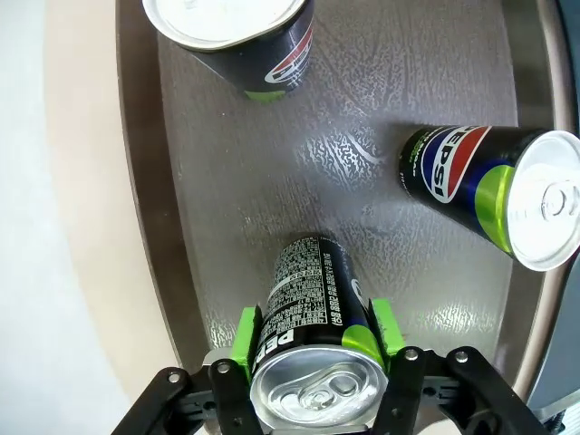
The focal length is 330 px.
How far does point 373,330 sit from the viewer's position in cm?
12.2

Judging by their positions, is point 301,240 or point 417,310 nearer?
point 301,240

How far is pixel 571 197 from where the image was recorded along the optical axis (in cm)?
8.9

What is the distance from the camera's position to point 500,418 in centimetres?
6.4

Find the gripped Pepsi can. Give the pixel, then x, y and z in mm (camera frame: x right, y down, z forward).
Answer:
[308,282], at (8, 26, 140)

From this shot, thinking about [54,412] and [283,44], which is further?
[54,412]

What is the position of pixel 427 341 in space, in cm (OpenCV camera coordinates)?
(11.1, 9.7, 23.9)

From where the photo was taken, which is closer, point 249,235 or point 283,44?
point 283,44

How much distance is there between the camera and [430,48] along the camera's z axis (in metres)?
0.181

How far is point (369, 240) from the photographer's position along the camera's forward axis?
0.710ft

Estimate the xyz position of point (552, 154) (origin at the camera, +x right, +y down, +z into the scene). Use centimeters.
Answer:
(9.0, -2.3, 8.5)

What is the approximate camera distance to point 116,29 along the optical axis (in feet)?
0.514

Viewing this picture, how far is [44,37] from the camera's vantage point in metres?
0.181

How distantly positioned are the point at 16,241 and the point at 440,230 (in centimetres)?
36.1

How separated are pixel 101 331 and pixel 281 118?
23.7cm

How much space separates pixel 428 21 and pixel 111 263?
0.289 metres

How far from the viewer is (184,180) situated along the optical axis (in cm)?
20.8

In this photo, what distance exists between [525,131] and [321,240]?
0.424 feet

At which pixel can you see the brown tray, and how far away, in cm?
[362, 136], 19.8 cm
